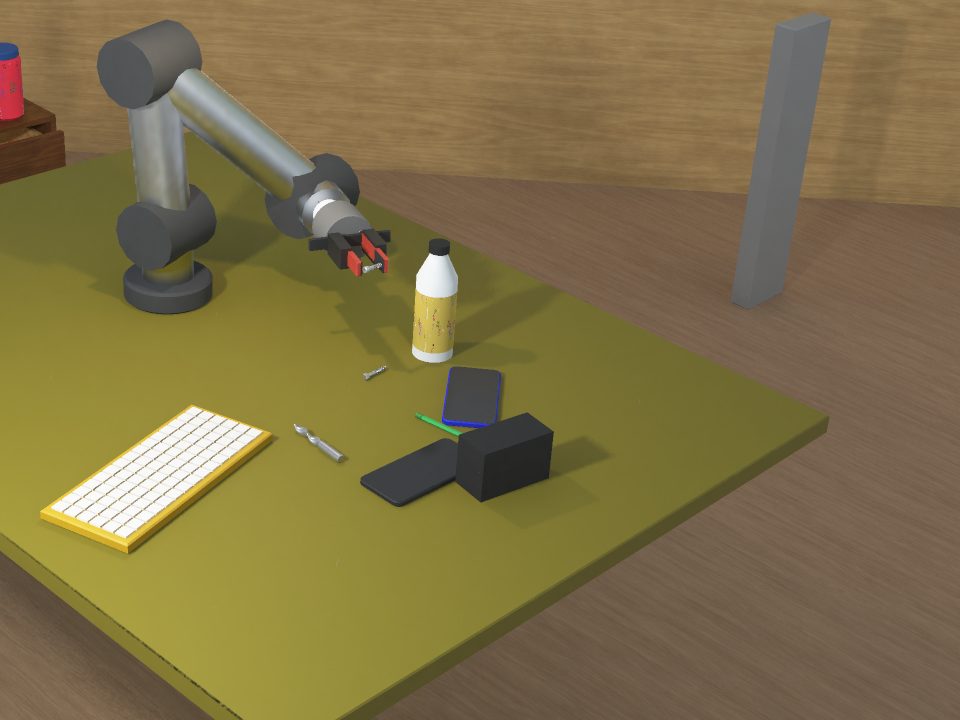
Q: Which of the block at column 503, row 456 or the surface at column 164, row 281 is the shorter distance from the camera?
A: the block at column 503, row 456
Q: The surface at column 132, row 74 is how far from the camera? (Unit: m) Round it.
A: 2.3m
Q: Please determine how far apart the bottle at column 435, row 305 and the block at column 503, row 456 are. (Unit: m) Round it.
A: 0.3m
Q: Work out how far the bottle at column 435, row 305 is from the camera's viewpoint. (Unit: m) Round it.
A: 2.3m
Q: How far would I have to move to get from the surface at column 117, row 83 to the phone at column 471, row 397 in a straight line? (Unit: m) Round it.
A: 0.7m
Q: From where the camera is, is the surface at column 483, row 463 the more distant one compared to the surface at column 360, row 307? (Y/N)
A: N
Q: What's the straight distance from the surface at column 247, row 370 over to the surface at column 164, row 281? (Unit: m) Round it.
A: 0.2m
